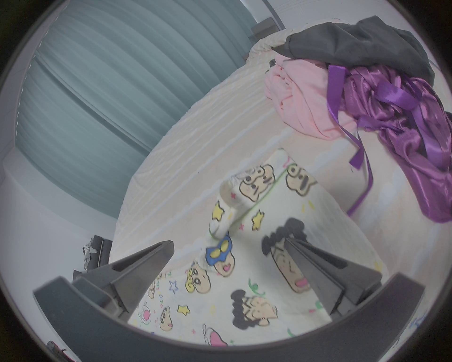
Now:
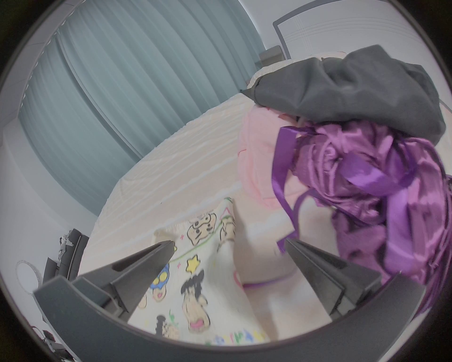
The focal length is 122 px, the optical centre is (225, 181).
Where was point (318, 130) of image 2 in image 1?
[351, 72]
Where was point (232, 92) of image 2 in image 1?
[232, 69]
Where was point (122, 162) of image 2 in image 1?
[131, 159]
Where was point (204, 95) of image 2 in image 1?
[204, 76]
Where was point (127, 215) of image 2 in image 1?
[155, 199]
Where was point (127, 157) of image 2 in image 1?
[135, 152]
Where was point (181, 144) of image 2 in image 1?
[197, 121]
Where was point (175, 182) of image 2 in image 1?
[208, 151]
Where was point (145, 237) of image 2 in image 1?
[189, 209]
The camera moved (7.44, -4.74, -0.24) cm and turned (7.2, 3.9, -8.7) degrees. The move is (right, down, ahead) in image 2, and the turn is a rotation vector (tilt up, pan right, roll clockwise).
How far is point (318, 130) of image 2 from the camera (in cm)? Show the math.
Match in image 1: (351, 72)
Lens distortion: too large to triangulate
Depth by eye ≈ 9.6 cm
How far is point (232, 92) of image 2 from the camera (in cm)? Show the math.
Match in image 1: (232, 69)
Lens distortion: too large to triangulate
Depth by eye ≈ 102.0 cm
